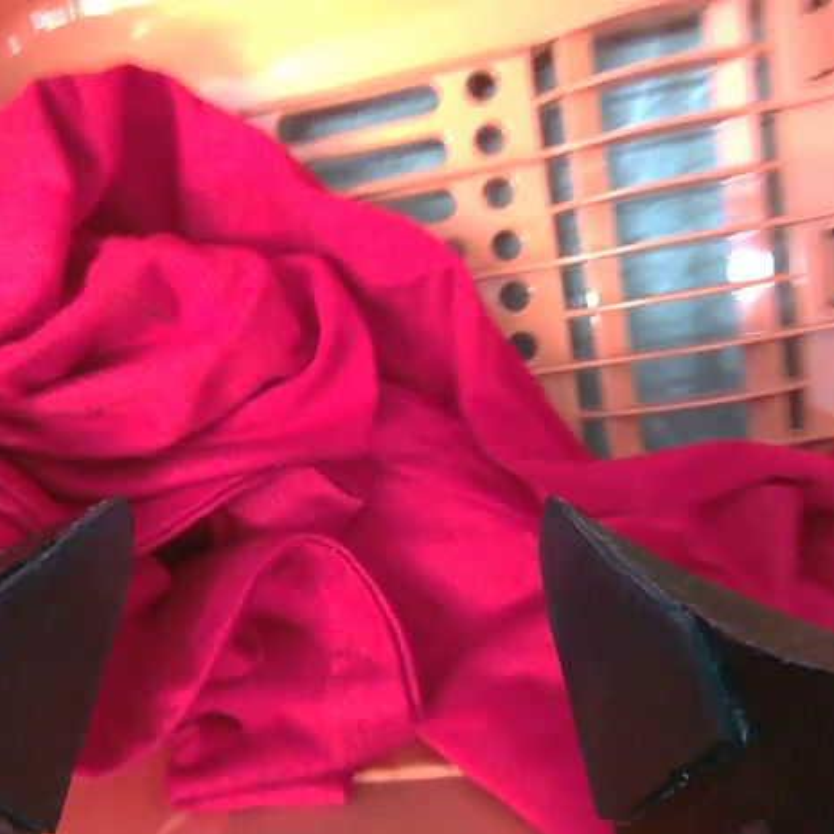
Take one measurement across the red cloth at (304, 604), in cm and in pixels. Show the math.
Real size ≈ 16.5 cm
Edges: (212, 806), (461, 265)
Size in pixels = √((461 - 212)² + (806 - 265)²) = 596 px
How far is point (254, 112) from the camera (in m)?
0.22
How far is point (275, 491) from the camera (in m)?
0.19
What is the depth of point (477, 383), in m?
0.19
